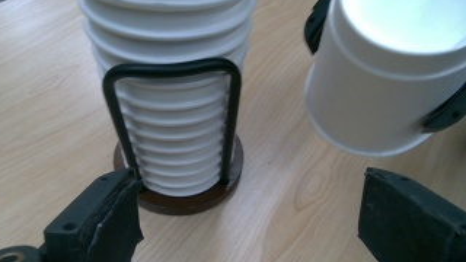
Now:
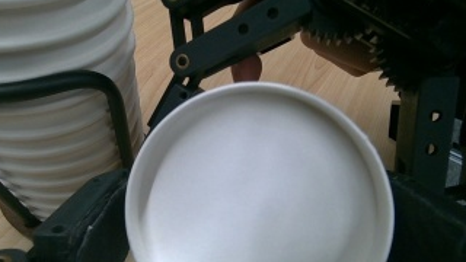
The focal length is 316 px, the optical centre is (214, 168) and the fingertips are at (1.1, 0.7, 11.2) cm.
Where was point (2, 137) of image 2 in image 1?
[149, 107]
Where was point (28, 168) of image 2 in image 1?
[157, 135]
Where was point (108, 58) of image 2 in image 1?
[235, 50]
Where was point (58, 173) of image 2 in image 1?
[176, 142]
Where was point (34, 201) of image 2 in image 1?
[150, 167]
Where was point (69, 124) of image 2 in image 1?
[197, 101]
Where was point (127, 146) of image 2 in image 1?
[232, 124]
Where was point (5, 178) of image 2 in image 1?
[136, 145]
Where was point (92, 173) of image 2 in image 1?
[200, 144]
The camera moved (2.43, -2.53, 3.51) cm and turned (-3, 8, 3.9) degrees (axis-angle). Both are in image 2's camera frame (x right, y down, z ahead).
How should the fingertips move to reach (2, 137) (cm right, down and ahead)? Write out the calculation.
Match in image 1: (149, 107)
Lens distortion: small
With the camera's turn undone = (149, 107) rotated by (3, -8, -3.9) degrees = (95, 93)
Parallax in x = 95 − 2 = 93 px
Pixels from centre = 95 − 214 = -119 px
Depth = (focal length × move right − pixels from centre × move ahead) ÷ parallax = (316 × 2.43 − (-119) × 3.51) ÷ 93 = (767.88 − (-417.69)) ÷ 93 = 1185.57 ÷ 93 = 12.7 cm
Right of the camera = (x − centre x) × depth ÷ focal length = (2 − 214) × 12.7 ÷ 316 = -8.5 cm
Down from the camera = (y − centre y) × depth ÷ focal length = (137 − 168) × 12.7 ÷ 316 = -1.2 cm
Offset = (right, down, depth) − fingertips = (-8.5, -1.2, 12.7) − (1.1, 0.7, 11.2) = (-9.6, -1.9, 1.5) cm
If I closed now, would that point be between the fingertips? no
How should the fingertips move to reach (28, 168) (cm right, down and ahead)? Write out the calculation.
Match in image 1: (157, 135)
Lens distortion: small
With the camera's turn undone = (157, 135) rotated by (3, -8, -3.9) degrees = (107, 122)
Parallax in x = 107 − 28 = 79 px
Pixels from centre = 107 − 214 = -107 px
Depth = (focal length × move right − pixels from centre × move ahead) ÷ parallax = (316 × 2.43 − (-107) × 3.51) ÷ 79 = (767.88 − (-375.57)) ÷ 79 = 1143.45 ÷ 79 = 14.5 cm
Right of the camera = (x − centre x) × depth ÷ focal length = (28 − 214) × 14.5 ÷ 316 = -8.5 cm
Down from the camera = (y − centre y) × depth ÷ focal length = (168 − 168) × 14.5 ÷ 316 = 0.0 cm
Offset = (right, down, depth) − fingertips = (-8.5, 0.0, 14.5) − (1.1, 0.7, 11.2) = (-9.6, -0.7, 3.3) cm
If I closed now, would that point be between the fingertips? no
